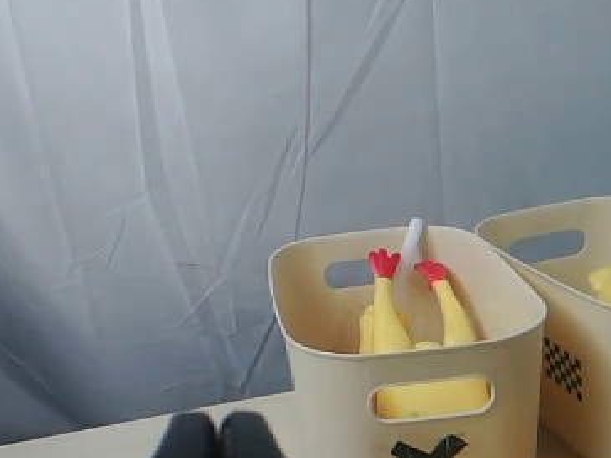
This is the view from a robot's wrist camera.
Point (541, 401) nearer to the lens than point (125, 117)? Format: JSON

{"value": true}

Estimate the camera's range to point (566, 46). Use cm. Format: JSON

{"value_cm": 90.0}

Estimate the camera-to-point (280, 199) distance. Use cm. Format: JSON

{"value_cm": 88.2}

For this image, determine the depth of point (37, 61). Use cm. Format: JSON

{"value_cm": 79.5}

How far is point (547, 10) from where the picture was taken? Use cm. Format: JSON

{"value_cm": 88.2}

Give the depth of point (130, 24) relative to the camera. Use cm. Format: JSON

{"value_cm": 79.5}

